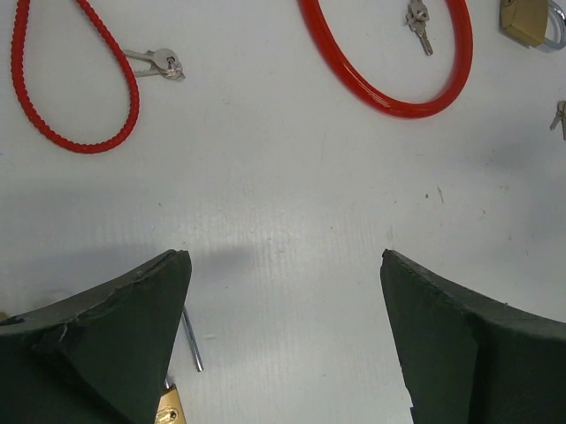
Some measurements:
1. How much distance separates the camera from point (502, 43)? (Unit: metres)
I'd say 0.356 metres.
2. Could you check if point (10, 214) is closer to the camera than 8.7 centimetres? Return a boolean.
False
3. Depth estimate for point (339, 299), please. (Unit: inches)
It's 10.2 inches away.
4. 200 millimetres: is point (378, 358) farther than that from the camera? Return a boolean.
True
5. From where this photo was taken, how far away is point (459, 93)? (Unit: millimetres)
About 312 millimetres from the camera.
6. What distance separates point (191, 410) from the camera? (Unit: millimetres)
I'd estimate 214 millimetres.
